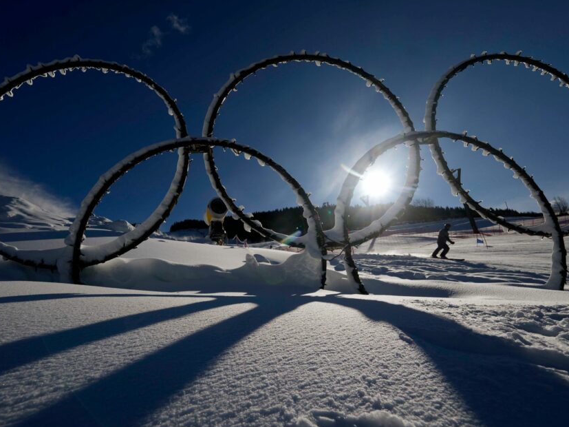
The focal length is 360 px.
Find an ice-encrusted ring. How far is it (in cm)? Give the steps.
Position in the image: (146, 228)
Opposite edges: (73, 221), (303, 190)
Span in the image = √((303 - 73)² + (221 - 190)²) = 232 px
Actual span ≈ 187.3 cm
Distance from the camera = focal length × actual span / span in the image = 360 × 187.3 / 232 = 290.6 cm
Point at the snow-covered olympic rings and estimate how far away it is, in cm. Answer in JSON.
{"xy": [206, 148], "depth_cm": 330.9}
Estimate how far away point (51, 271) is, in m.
2.882
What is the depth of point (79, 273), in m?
2.828
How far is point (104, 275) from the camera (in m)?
2.945
